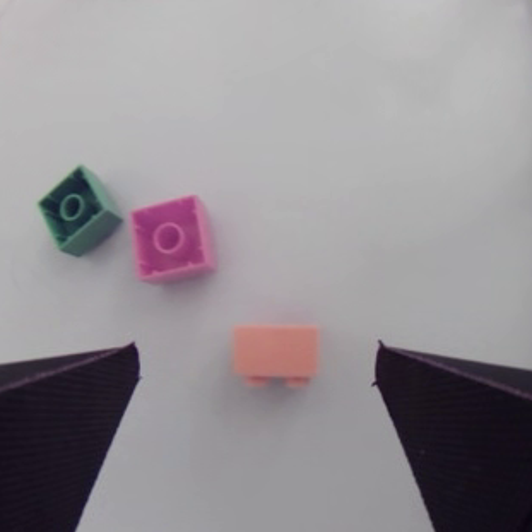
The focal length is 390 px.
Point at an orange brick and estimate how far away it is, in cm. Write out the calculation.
Pixel: (277, 353)
Opposite edges: (231, 355), (319, 355)
Size in the image = 319 − 231 = 88 px
Actual size ≈ 3.2 cm
Depth = focal length × actual size / size in the image = 390 × 3.2 / 88 = 14.2 cm
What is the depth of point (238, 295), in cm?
17.6
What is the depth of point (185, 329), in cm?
17.6
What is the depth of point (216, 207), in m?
0.18
